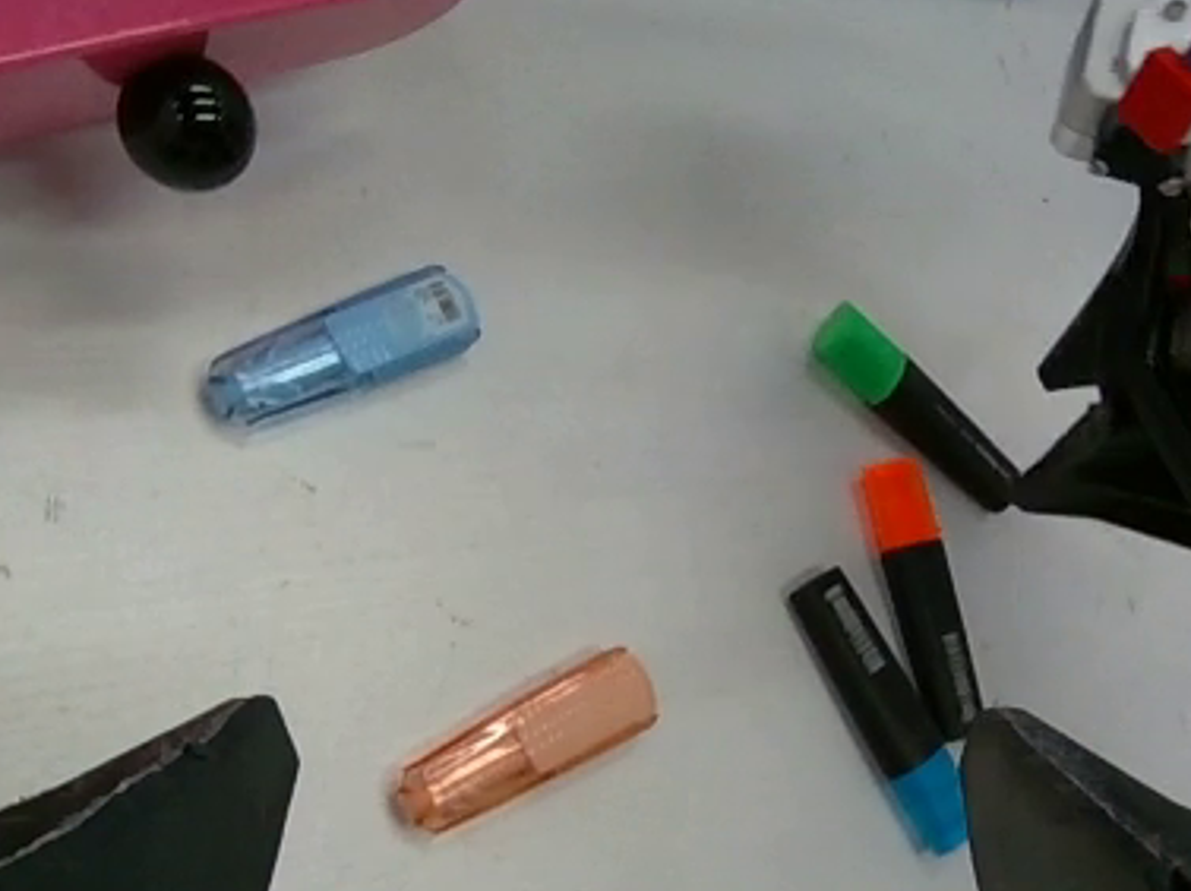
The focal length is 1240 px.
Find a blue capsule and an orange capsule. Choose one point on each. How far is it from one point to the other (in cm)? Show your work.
Blue capsule: pixel (342, 349), depth: about 34.7 cm
Orange capsule: pixel (525, 740), depth: about 34.9 cm
Gap across the image: about 12.1 cm
Depth gap = 34.9 - 34.7 = 0.2 cm
Distance = sqrt(gap across the image^2 + depth gap^2) = sqrt(12.1^2 + 0.2^2) = 12.1 cm
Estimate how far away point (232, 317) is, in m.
0.345
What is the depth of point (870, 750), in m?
0.436
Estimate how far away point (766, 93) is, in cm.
49.2
